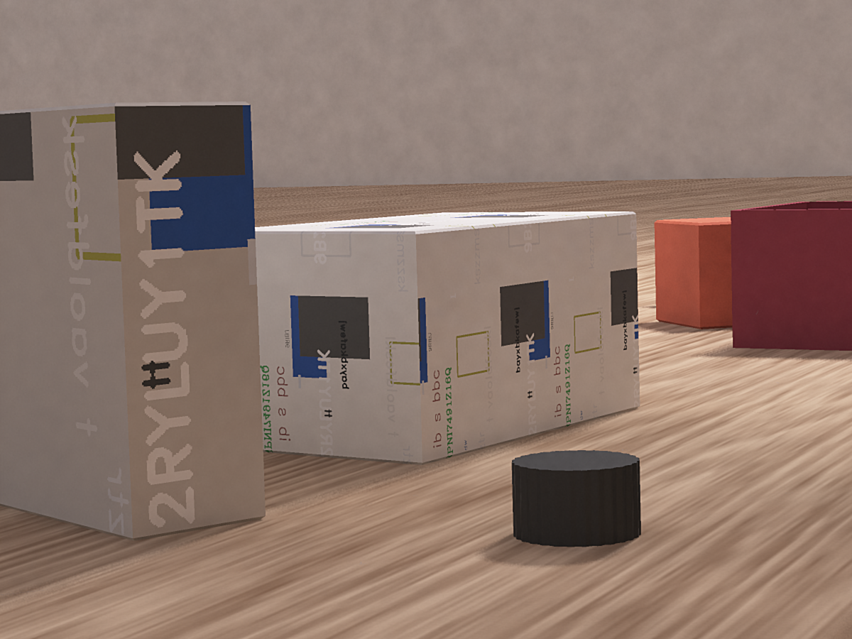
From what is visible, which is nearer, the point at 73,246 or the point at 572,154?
the point at 73,246

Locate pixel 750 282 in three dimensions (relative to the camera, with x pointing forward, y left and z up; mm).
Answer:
(798, -132, 15)

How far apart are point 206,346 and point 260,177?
14.471 ft

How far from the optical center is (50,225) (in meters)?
0.454

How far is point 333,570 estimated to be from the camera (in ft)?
1.313

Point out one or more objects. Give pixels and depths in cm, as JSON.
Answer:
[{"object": "cap", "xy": [576, 498], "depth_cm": 41.6}]

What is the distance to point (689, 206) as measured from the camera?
2.551 m

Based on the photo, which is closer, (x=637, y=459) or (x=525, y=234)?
(x=637, y=459)

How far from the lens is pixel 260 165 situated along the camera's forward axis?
4825mm

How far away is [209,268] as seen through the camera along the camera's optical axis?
17.51 inches

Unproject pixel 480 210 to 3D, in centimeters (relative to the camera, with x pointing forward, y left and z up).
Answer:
(262.3, -7.3, 14.6)

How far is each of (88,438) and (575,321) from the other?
193mm

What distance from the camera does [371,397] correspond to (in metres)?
0.536

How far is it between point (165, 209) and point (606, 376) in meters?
0.213

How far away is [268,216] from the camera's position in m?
2.612

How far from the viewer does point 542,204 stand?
2792 millimetres

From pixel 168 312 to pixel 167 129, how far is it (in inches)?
1.60

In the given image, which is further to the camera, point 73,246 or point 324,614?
point 73,246
